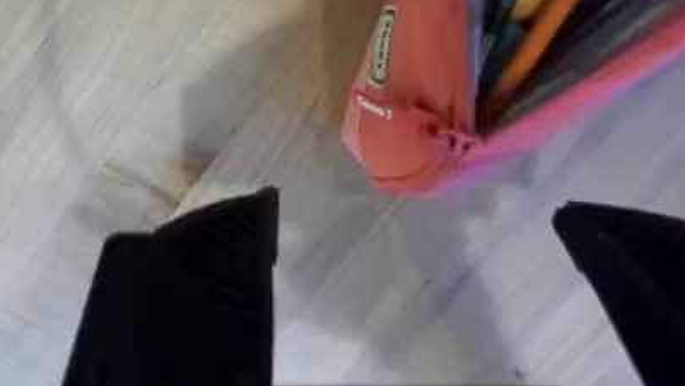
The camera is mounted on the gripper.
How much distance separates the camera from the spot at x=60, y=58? about 30.5 centimetres
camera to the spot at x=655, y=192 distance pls about 36.3 centimetres
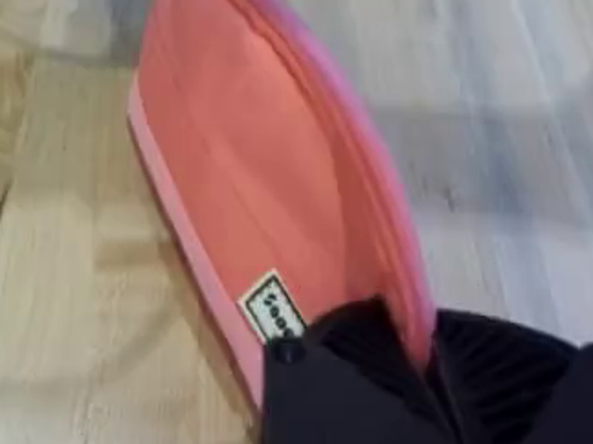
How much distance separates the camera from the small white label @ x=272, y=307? about 21.0 centimetres
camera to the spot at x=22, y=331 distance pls about 26.0 centimetres
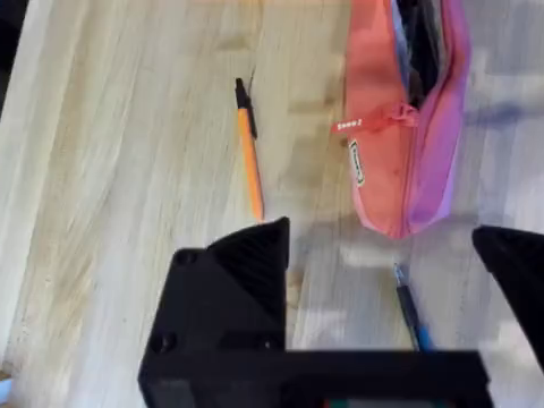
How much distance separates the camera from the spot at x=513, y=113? about 34.8 centimetres
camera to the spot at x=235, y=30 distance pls about 43.9 centimetres
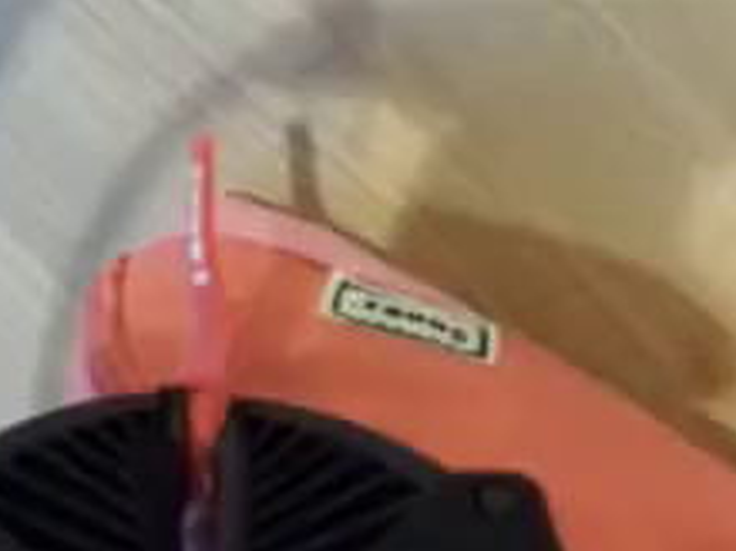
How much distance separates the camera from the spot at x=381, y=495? about 16.8 centimetres
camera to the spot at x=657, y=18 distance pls about 28.7 centimetres
